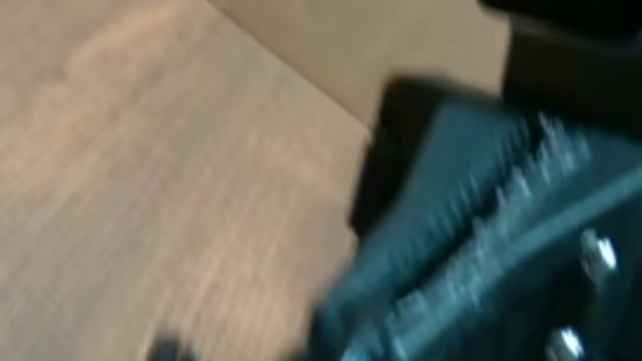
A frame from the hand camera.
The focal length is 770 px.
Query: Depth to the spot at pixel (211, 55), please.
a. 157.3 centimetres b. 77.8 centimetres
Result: b. 77.8 centimetres
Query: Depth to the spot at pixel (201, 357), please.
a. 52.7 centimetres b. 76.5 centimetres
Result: a. 52.7 centimetres
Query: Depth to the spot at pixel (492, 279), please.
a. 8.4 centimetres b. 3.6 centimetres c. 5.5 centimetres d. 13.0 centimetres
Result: d. 13.0 centimetres
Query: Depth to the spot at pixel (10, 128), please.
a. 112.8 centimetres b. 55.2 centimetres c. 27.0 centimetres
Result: b. 55.2 centimetres
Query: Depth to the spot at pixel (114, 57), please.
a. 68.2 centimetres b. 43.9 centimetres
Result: a. 68.2 centimetres
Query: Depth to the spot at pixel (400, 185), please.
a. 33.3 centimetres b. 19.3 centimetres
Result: b. 19.3 centimetres
